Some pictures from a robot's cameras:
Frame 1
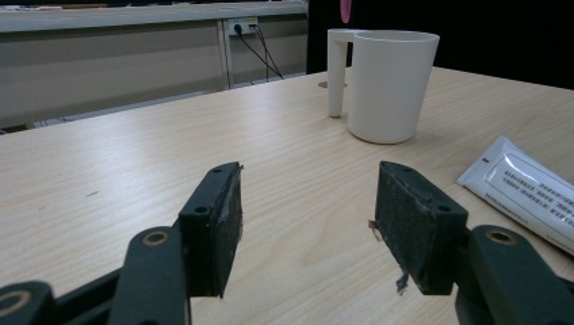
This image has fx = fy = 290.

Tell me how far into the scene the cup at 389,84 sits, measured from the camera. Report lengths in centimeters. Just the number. 25.9
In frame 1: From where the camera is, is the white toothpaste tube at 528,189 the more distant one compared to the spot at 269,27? no
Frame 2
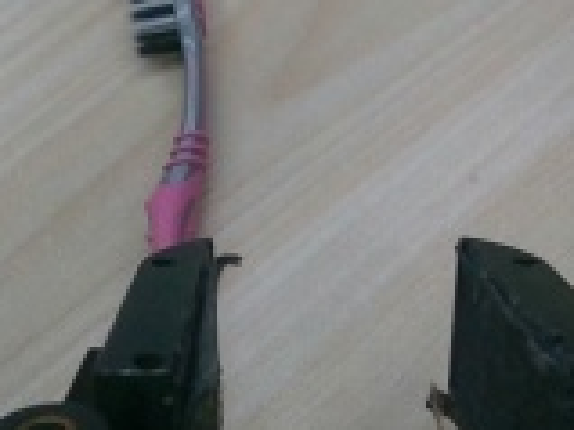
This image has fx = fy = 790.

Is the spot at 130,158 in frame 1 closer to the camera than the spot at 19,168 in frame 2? no
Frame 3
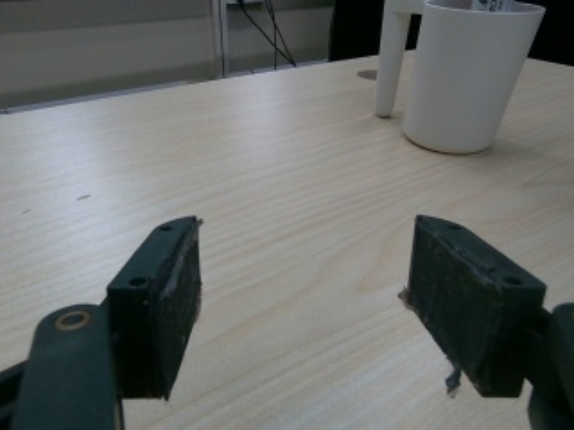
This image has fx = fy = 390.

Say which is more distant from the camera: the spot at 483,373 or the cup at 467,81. cup at 467,81
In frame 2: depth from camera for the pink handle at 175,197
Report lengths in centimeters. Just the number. 16.8
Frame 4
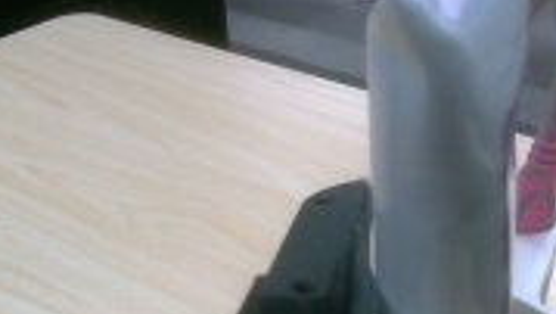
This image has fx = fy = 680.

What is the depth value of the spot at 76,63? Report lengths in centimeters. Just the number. 50.1
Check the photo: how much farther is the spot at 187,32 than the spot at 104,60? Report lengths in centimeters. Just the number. 96.3
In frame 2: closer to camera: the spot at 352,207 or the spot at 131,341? spot at 131,341
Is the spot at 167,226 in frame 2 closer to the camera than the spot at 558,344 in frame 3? no
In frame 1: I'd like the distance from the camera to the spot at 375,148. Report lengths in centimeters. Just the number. 28.6
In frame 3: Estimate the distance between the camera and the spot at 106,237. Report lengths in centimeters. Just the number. 20.5
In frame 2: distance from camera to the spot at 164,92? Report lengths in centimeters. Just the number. 18.8
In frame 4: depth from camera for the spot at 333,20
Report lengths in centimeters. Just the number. 213.0
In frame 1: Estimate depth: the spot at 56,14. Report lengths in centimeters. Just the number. 111.3
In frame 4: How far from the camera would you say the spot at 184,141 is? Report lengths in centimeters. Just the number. 40.4
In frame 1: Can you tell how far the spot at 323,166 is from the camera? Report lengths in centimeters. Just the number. 25.9
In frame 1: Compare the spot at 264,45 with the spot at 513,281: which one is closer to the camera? spot at 513,281
